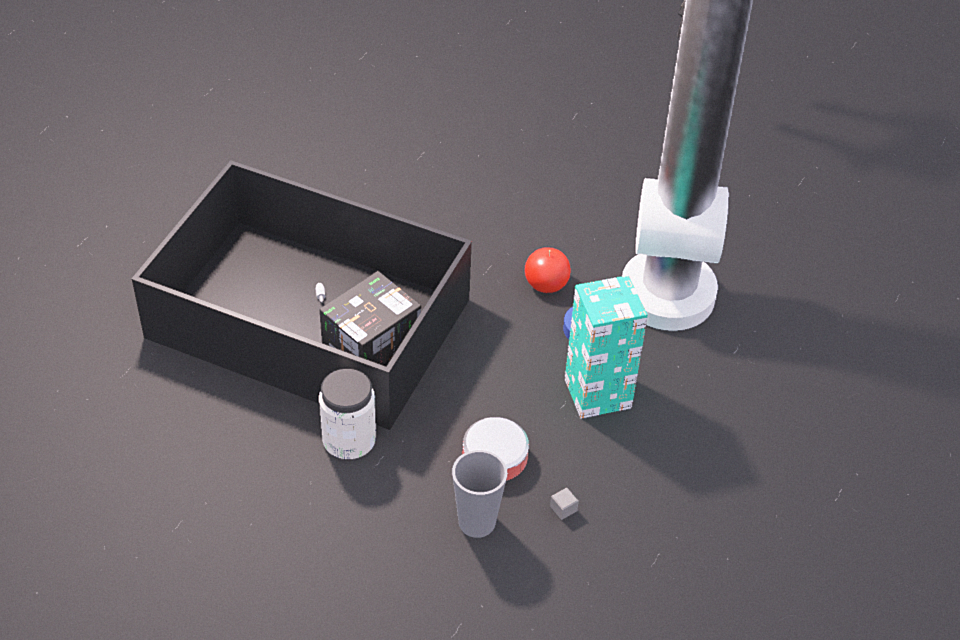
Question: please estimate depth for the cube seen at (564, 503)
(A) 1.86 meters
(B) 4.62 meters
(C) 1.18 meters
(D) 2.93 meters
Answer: A

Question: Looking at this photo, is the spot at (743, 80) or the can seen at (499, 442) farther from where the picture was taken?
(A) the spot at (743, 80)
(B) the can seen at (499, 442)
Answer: A

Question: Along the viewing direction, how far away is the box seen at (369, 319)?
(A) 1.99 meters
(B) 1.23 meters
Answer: A

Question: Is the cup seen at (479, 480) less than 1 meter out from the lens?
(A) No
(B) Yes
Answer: A

